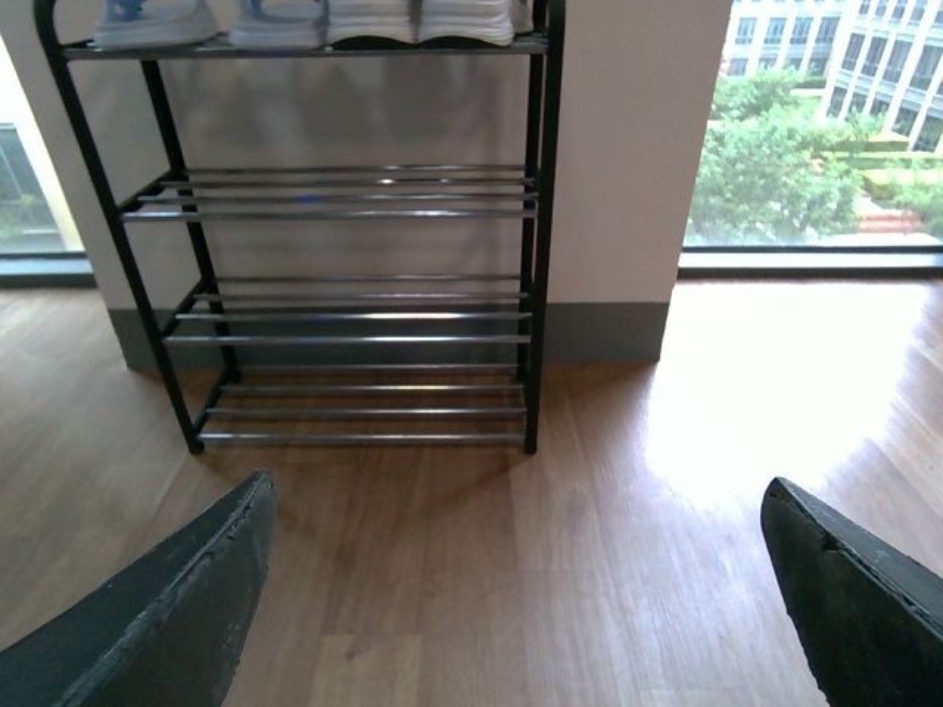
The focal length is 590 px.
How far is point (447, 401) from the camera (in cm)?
94.9
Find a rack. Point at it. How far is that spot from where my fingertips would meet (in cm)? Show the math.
Where the fingertips would meet: at (517, 492), depth ≈ 10.0 cm
Rack: at (436, 376), depth ≈ 101.3 cm
Ahead = object depth - fingertip depth = 101.3 - 10.0 = 91.3 cm
Right of the fingertips ≈ -6.8 cm
Down from the fingertips ≈ 0.5 cm
Total distance = √(ahead² + right² + down²) = √(91.3² + (-6.8)² + 0.5²) = 91.6 cm
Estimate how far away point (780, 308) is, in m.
1.204
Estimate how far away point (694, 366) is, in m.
1.028
